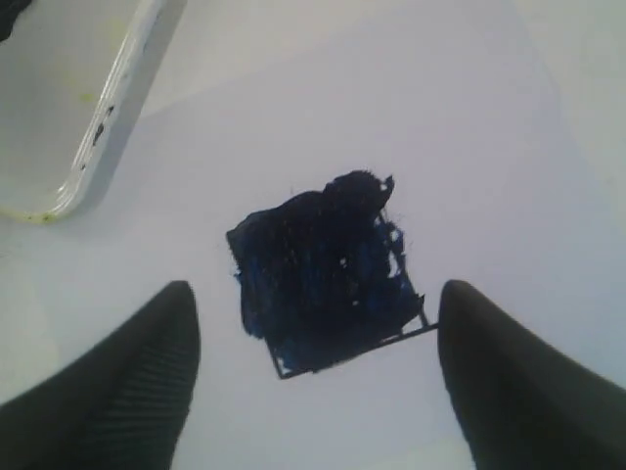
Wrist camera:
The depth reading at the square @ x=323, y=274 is 25.4 cm.
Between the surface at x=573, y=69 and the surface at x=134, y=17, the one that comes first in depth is the surface at x=573, y=69.
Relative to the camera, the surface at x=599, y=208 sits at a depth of 23.2 cm.
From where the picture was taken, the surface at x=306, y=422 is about 24.8 cm away.
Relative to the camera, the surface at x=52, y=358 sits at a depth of 27.9 cm.
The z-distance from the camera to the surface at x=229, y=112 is 27.5 cm.
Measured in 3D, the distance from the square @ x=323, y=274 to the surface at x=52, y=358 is 16.5 cm.
